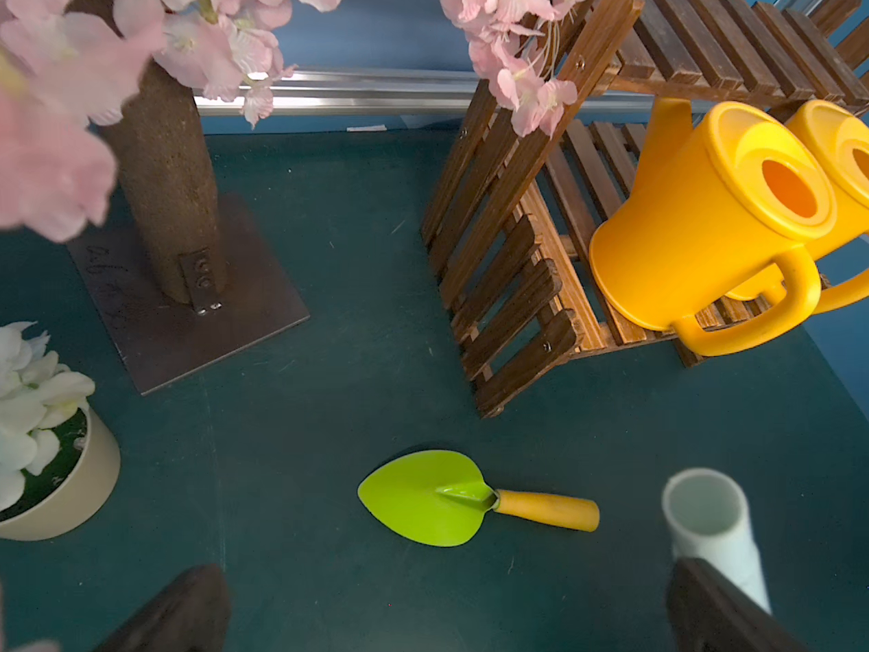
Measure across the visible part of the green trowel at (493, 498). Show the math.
Actual size ~ 18.9 cm
Endpoints: (359, 498), (581, 498)
Apparent size = 581 - 359 = 222 px
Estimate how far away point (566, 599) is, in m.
0.383
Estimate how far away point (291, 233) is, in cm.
43.6
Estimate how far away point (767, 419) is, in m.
0.550
